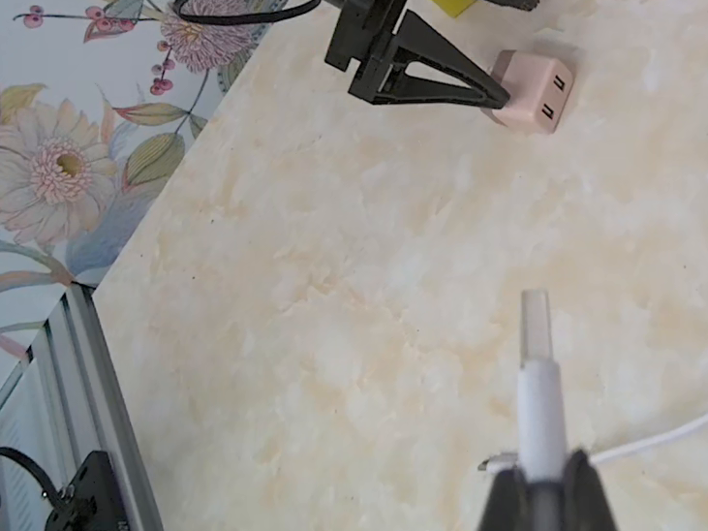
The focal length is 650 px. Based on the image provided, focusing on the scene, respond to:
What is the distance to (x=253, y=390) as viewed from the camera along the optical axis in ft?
1.694

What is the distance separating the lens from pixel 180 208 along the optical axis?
26.81 inches

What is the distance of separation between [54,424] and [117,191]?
0.210 m

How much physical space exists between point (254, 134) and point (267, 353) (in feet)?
0.665

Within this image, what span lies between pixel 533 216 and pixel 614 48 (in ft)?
0.351

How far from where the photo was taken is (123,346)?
0.673m

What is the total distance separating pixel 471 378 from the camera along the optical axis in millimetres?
373

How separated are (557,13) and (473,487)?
0.271m

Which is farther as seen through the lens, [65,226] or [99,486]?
[65,226]

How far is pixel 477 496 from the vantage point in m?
0.352

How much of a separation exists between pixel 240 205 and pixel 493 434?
329 millimetres

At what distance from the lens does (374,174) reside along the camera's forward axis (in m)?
0.487

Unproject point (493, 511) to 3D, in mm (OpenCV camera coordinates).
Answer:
(19, 30, 90)

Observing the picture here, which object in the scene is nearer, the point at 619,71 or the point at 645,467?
the point at 645,467

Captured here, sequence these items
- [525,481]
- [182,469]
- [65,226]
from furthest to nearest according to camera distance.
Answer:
[65,226], [182,469], [525,481]

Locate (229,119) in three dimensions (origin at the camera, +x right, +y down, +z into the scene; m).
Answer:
(-0.113, -0.134, 0.670)

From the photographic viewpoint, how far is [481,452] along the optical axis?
35.6 cm

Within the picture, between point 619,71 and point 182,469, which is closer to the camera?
point 619,71

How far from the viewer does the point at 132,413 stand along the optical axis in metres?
0.625

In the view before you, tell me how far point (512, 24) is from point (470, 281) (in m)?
0.170

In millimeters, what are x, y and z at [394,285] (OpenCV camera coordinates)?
(29, 10, 440)

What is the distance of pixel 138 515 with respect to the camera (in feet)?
1.838

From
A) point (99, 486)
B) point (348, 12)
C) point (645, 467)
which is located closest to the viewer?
point (645, 467)
